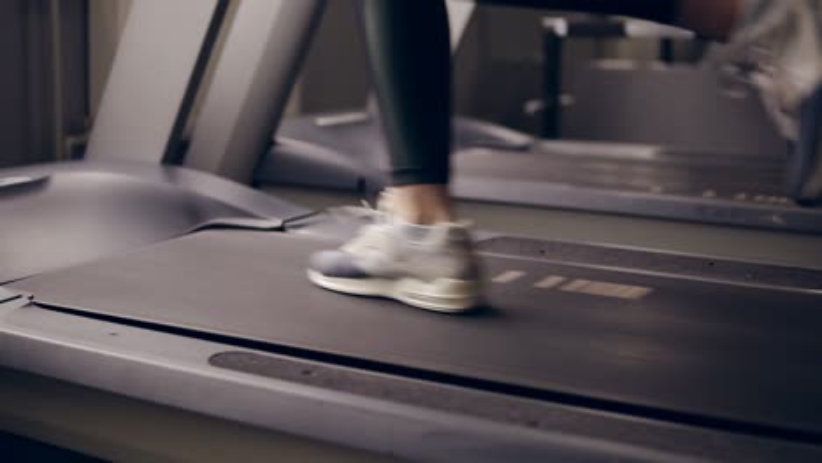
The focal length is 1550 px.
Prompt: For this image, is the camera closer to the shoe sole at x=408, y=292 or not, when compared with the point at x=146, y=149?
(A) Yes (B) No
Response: (A)

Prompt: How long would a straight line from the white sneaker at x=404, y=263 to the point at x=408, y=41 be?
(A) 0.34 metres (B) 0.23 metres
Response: (A)

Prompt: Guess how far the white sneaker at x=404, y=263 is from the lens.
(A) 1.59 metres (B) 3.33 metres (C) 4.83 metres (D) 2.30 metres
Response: (D)

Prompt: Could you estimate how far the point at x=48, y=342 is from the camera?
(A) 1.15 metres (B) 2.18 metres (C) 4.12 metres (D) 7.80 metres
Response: (B)

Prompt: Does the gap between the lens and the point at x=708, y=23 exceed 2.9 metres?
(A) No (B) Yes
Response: (A)

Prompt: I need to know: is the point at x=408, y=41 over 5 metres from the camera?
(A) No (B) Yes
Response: (A)

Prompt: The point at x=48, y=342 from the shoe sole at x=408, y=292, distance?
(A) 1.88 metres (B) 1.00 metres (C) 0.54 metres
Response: (C)

